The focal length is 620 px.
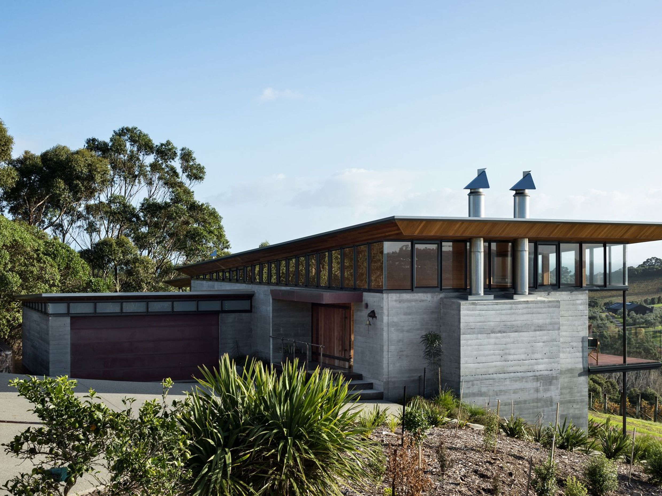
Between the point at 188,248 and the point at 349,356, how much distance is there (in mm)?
27077

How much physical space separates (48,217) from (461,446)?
3913cm

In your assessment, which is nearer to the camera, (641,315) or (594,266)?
(594,266)

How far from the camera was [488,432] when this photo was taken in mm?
11409

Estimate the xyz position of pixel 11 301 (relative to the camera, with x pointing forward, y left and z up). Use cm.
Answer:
(2914, 1496, -250)

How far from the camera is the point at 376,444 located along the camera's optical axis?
901 cm

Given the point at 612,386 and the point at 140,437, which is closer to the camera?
the point at 140,437

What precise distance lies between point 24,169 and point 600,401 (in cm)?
3996

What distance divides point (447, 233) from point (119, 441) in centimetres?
1221

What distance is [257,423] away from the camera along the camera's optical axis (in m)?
7.32

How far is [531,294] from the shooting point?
18720mm

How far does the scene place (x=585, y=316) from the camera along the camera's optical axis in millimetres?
19543

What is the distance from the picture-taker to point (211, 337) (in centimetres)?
2393

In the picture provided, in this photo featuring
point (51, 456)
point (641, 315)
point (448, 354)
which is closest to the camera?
point (51, 456)

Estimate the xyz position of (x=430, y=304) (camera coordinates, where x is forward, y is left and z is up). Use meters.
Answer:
(17.50, -2.84, -1.61)

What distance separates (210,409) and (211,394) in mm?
572

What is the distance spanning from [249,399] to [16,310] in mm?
26087

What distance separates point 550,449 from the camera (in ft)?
38.3

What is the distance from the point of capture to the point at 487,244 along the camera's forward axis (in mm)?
18558

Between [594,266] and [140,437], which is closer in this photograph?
[140,437]

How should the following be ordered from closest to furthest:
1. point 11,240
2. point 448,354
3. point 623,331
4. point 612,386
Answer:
point 448,354, point 623,331, point 11,240, point 612,386

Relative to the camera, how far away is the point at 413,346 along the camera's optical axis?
1734cm

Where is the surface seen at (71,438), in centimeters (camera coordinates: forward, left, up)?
(602, 251, -185)
